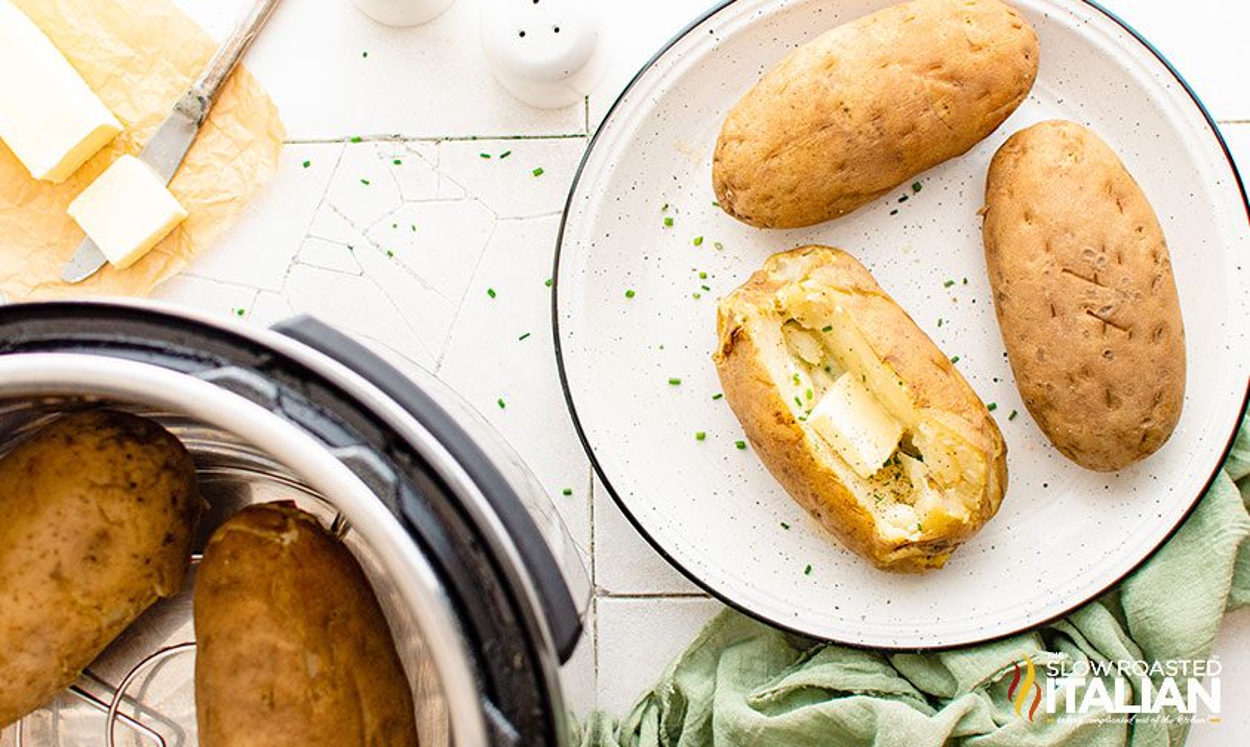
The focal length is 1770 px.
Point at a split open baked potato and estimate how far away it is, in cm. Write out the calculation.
Pixel: (857, 409)
Opposite edges: (754, 276), (961, 540)
Span in pixels = sqrt((961 - 754)**2 + (540 - 276)**2) = 335 px
Actual span ~ 12.1 cm
Distance from the camera = focal length * actual span / span in pixels = 1770 * 12.1 / 335 = 63.9 cm
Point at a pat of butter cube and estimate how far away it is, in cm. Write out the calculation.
Pixel: (126, 211)
Opposite edges: (95, 242), (159, 178)
Span in pixels = sqrt((159 - 95)**2 + (242 - 178)**2) = 91 px
Actual span ~ 3.4 cm
Distance from the camera = focal length * actual span / span in pixels = 1770 * 3.4 / 91 = 66.1 cm
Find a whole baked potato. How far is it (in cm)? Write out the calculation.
Pixel: (1084, 295)
Opposite edges: (1040, 123), (1126, 464)
Span in pixels = sqrt((1126 - 1040)**2 + (464 - 123)**2) = 352 px
Actual span ~ 12.7 cm
Distance from the camera = focal length * actual span / span in pixels = 1770 * 12.7 / 352 = 63.9 cm
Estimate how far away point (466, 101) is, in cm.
70.0
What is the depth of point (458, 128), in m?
0.699
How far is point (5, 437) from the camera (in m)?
0.569
